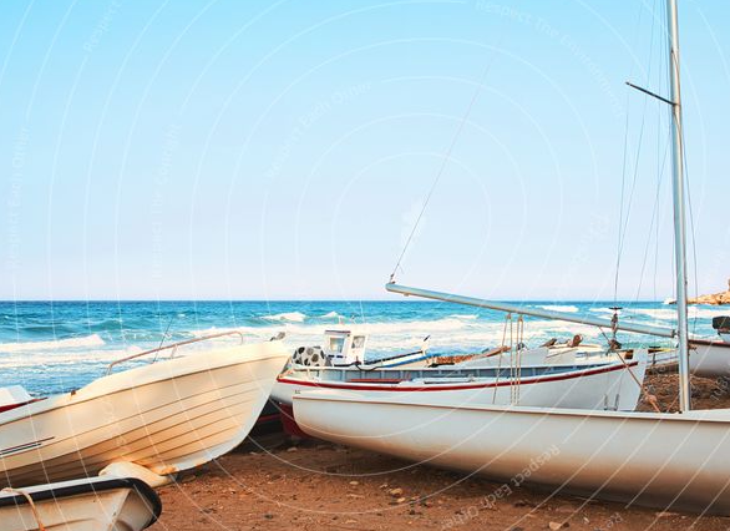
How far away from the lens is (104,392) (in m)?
5.95

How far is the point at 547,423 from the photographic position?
4901mm

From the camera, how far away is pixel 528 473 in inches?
204

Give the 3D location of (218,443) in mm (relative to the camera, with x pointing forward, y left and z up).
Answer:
(6588, 1284, -1566)

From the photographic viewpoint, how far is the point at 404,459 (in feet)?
20.1

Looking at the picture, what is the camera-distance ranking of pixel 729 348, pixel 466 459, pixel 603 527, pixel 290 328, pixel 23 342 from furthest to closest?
1. pixel 290 328
2. pixel 23 342
3. pixel 729 348
4. pixel 466 459
5. pixel 603 527

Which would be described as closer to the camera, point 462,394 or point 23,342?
point 462,394

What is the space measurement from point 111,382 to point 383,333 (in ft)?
81.4

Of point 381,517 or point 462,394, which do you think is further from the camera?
point 462,394

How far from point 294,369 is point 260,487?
368cm

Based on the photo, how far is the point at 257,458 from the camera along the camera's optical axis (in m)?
7.62

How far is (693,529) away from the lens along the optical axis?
4373 mm

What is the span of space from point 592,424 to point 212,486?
3342mm

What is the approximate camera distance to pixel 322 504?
564cm

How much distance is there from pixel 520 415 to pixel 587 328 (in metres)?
24.2

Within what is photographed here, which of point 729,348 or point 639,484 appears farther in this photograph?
point 729,348

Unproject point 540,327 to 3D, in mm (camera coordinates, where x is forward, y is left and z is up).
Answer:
(28553, -6868, -2426)

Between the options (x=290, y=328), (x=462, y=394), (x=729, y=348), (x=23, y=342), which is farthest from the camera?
(x=290, y=328)

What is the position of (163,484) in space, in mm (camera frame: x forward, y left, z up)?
(6351, 1695, -1851)

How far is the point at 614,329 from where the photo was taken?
223 inches

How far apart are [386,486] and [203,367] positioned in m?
1.79

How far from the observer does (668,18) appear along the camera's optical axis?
5127 mm

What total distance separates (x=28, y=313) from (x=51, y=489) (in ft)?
97.9
